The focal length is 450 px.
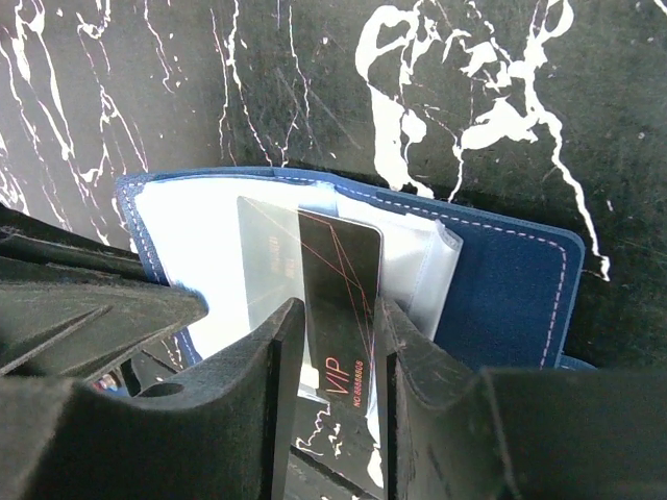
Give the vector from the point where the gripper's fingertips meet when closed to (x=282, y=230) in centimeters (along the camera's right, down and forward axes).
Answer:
(-1.8, -2.6, 0.3)

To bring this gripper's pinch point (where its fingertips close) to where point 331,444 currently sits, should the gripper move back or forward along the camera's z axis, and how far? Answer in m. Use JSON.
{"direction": "forward", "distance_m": 0.076}

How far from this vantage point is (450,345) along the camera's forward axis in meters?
0.140

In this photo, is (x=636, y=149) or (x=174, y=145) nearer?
(x=636, y=149)

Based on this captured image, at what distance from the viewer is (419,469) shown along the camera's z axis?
0.062 m

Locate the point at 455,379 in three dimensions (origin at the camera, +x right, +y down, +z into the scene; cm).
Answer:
(2.2, 2.3, 7.8)

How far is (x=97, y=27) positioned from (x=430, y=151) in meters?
0.155

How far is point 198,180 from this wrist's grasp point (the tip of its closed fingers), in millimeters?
63

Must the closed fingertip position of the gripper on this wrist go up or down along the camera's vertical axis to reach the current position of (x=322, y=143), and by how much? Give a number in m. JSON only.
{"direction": "up", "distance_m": 0.054}

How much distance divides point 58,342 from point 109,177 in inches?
3.88

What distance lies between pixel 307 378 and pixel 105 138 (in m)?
0.152

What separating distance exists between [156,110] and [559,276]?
0.166 meters

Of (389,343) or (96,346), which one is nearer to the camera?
(389,343)

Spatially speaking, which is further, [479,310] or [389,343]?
[479,310]

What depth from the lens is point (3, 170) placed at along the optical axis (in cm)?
32.8

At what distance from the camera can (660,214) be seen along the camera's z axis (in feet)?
0.317

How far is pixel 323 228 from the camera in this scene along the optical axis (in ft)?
0.474

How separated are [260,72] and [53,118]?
161 mm

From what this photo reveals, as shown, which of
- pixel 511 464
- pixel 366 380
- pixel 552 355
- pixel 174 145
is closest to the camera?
pixel 511 464

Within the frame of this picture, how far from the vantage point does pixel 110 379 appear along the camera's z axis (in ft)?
1.232

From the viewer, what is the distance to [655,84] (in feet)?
0.288

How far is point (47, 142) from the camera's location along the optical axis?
266 mm

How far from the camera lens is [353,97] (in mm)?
132

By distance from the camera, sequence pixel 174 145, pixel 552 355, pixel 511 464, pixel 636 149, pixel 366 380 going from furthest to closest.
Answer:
pixel 174 145 > pixel 366 380 > pixel 552 355 > pixel 636 149 > pixel 511 464

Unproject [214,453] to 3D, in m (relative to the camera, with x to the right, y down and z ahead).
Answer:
(-0.016, 0.028, 0.063)

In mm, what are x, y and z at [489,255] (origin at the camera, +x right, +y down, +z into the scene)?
(42, 2, 121)

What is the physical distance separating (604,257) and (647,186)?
20 mm
